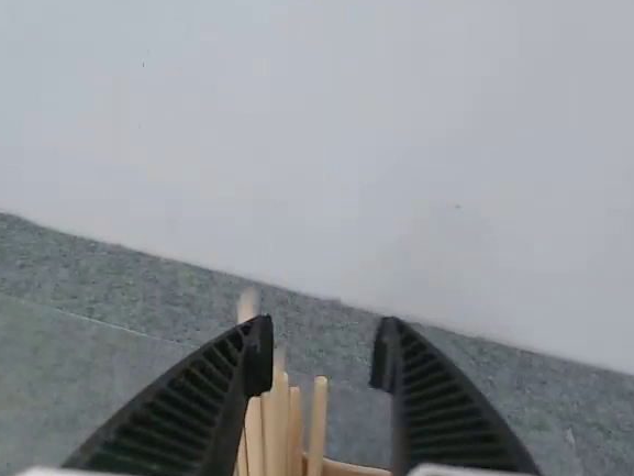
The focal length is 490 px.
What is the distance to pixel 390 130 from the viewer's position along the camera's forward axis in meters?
0.40

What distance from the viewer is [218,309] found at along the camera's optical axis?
0.43m

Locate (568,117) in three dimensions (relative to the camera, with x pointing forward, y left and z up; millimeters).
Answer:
(374, -189, 91)

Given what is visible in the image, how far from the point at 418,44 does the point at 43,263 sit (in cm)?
35.4

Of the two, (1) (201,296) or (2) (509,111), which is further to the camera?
(1) (201,296)

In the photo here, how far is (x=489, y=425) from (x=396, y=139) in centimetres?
33.6

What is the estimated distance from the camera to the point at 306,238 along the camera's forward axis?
0.47m

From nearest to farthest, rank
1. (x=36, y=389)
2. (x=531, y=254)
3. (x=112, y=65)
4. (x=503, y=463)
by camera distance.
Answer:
(x=503, y=463), (x=36, y=389), (x=112, y=65), (x=531, y=254)

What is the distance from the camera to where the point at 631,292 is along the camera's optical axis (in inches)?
18.41

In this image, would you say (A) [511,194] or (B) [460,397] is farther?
(A) [511,194]

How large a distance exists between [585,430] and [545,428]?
3.6cm

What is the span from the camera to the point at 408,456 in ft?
0.27

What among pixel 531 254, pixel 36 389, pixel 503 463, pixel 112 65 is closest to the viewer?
pixel 503 463

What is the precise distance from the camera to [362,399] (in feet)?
1.27

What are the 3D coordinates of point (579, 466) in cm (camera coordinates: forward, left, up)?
(37.7, -19.9, -17.3)

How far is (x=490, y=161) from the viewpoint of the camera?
403mm

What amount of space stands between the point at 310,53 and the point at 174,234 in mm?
225

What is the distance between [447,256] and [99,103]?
1.100 ft

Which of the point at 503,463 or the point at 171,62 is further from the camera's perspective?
the point at 171,62

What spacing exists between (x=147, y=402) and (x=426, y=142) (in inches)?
13.72

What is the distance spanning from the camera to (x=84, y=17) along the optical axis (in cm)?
37.7

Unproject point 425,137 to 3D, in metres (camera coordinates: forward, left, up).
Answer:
(0.398, -0.087, 0.080)

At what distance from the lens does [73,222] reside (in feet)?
1.61
